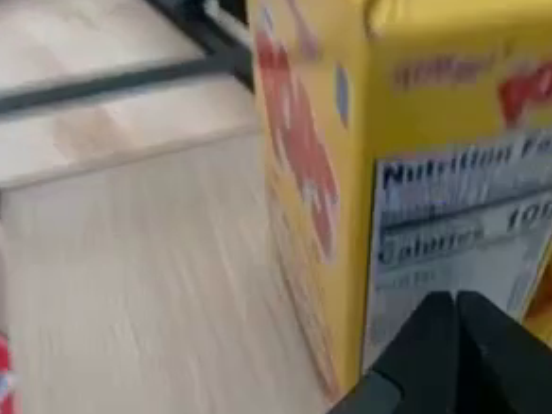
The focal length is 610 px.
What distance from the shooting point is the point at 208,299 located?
0.185 metres

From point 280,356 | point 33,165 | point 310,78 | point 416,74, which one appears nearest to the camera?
point 416,74

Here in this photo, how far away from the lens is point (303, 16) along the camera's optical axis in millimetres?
97

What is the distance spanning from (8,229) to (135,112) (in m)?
0.261

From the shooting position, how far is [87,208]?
0.213 m

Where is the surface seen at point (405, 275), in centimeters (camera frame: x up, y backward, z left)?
(-1.2, -10.4, -2.3)

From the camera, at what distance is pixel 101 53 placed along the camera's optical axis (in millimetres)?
516

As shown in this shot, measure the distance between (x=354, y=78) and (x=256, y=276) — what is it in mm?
119

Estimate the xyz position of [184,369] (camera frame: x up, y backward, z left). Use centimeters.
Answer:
(-4.4, -17.0, 2.4)

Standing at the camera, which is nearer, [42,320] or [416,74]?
[416,74]

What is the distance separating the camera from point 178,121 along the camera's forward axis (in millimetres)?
448

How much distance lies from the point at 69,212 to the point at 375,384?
16.4 centimetres

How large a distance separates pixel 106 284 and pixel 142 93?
0.306 metres

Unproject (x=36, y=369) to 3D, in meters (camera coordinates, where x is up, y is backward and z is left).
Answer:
(-0.043, -0.174, 0.062)

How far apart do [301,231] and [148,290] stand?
0.068 meters

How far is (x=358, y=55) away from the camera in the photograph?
0.074 meters

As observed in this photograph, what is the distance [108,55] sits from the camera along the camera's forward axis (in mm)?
513

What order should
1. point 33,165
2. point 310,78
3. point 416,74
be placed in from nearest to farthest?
point 416,74 < point 310,78 < point 33,165

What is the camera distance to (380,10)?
70mm

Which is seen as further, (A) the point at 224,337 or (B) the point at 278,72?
(A) the point at 224,337

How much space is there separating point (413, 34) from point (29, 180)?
0.183 m

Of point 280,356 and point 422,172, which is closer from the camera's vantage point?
point 422,172

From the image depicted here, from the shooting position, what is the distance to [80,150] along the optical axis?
17.13 inches
